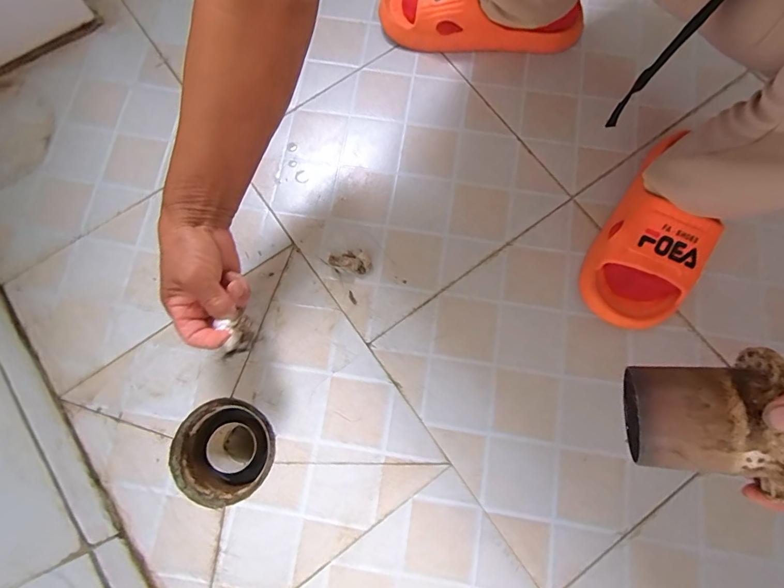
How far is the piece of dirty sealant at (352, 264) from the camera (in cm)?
46.0
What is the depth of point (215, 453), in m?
0.427
